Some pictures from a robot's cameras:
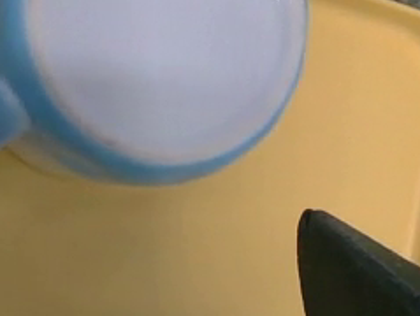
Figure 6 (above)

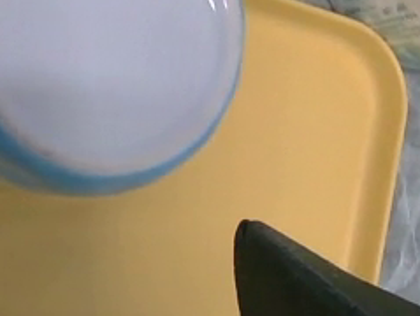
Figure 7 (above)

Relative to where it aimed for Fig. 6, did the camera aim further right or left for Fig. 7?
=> right
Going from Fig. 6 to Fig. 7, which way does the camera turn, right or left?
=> right
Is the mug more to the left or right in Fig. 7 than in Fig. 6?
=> left
